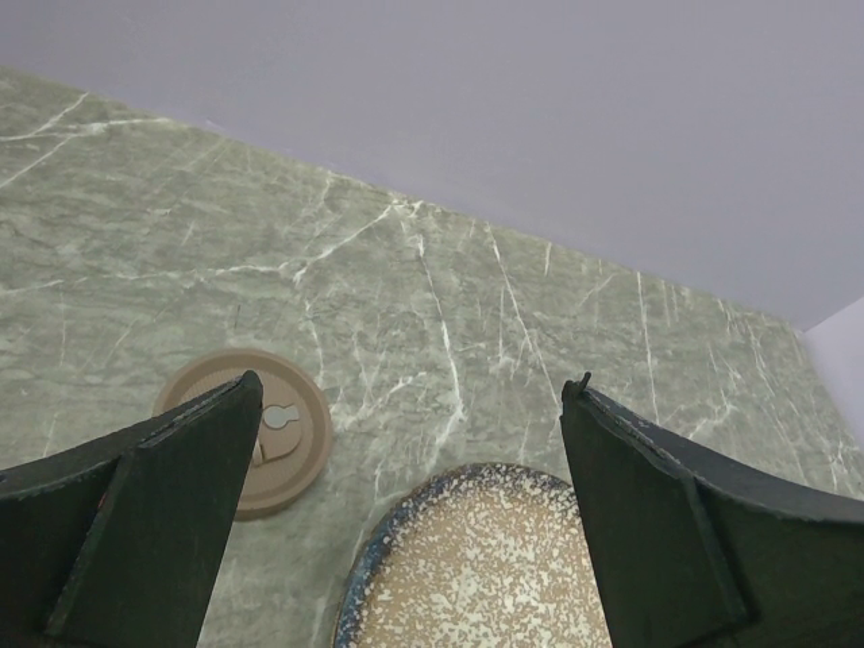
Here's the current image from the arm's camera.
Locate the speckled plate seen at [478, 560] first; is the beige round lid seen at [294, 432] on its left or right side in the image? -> left
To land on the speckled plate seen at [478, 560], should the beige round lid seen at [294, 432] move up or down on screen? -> down
